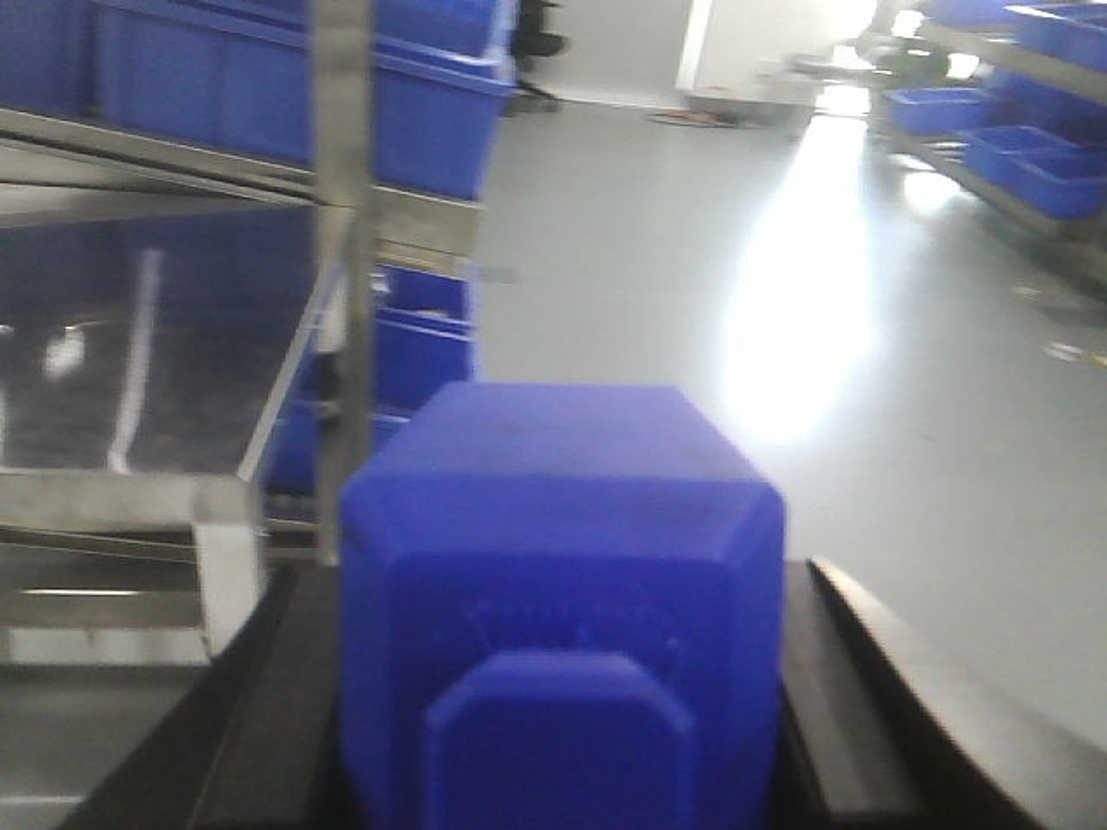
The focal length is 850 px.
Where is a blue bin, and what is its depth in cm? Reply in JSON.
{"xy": [575, 523], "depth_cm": 7.5}
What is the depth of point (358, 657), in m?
0.076
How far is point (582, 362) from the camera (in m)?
2.820
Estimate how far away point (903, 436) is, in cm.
252.2
